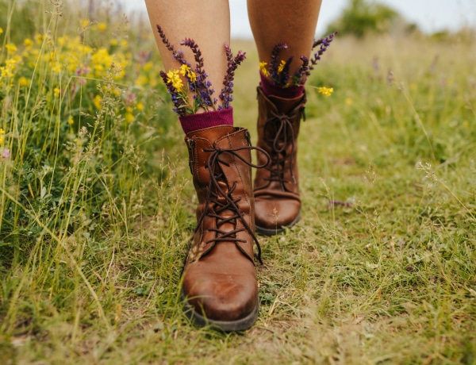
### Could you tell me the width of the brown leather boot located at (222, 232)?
Around 9.4cm across.

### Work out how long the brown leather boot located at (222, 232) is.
Looks like 32.6cm.

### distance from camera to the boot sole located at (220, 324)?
Approximately 76.9cm.

